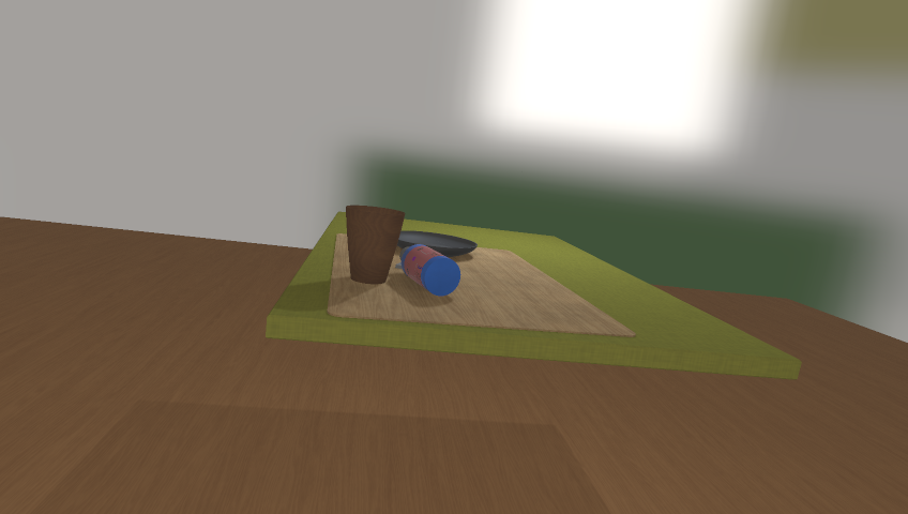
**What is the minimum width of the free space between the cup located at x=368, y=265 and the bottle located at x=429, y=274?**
2.2cm

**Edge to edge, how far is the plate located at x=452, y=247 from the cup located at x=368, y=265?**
20.3cm

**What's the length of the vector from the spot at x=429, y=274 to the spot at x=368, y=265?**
9.1cm

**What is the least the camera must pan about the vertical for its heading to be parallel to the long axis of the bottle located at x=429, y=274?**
26 deg

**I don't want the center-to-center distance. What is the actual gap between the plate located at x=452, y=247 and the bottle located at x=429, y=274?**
13.4cm

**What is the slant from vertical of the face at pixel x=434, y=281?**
0 deg

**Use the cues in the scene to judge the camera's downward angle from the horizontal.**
10 deg

